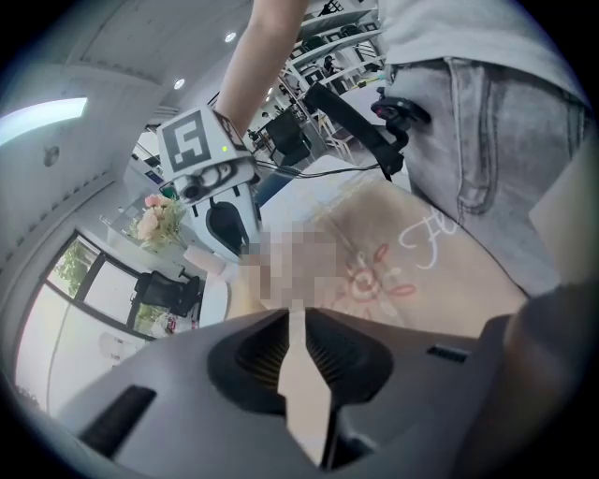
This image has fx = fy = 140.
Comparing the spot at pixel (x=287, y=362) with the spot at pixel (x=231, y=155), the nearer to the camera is the spot at pixel (x=231, y=155).
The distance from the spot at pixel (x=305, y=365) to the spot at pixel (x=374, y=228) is 209 mm.
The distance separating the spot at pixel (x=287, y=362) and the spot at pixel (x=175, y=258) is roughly 2333 mm.
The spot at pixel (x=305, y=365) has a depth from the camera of 144 mm.
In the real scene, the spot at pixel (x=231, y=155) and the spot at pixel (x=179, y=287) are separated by 2390 mm, point to point.
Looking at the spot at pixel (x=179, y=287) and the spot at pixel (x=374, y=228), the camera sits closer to the spot at pixel (x=374, y=228).
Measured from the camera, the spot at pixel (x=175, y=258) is 1681 mm away.
